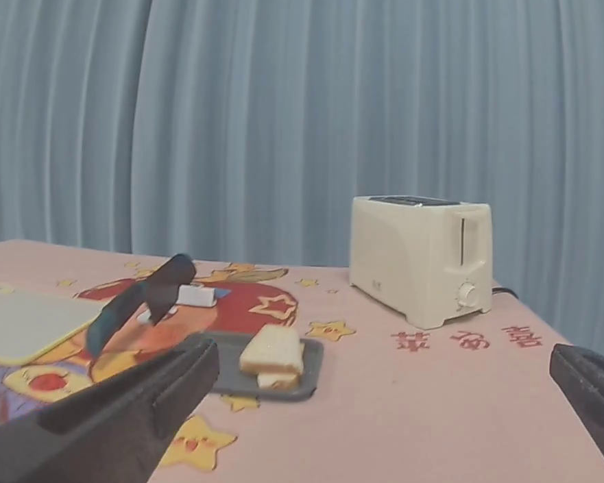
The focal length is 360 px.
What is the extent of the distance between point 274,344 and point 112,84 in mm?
1328

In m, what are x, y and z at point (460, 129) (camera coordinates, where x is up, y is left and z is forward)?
(0.382, -0.538, 1.100)

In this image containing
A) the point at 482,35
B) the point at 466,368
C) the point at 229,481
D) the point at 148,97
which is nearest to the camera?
the point at 229,481

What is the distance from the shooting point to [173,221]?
52.55 inches

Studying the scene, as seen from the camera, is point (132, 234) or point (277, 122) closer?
point (277, 122)

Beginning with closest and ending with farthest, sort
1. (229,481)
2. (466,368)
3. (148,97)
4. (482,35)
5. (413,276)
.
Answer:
(229,481) < (466,368) < (413,276) < (482,35) < (148,97)

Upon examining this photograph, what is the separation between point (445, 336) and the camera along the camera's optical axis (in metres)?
0.423

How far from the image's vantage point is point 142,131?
1257 mm

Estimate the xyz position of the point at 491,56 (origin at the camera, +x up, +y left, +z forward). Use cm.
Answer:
(64.3, -64.7, 101.6)

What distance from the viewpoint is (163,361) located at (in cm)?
9.0

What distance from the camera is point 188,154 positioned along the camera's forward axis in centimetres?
125.1

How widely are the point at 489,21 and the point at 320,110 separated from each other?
70.1 centimetres

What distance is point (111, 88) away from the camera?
126.1cm

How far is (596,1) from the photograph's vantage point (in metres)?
0.871

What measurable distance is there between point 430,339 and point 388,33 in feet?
3.492

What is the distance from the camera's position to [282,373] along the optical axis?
341 millimetres

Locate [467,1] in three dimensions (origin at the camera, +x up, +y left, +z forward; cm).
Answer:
(84.9, -55.9, 98.1)

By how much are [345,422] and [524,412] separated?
0.501ft

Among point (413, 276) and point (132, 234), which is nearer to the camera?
point (413, 276)

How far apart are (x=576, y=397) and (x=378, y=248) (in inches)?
17.94

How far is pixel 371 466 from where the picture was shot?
236 mm

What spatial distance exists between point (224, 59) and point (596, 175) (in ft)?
4.852

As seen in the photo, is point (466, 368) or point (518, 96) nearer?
point (466, 368)
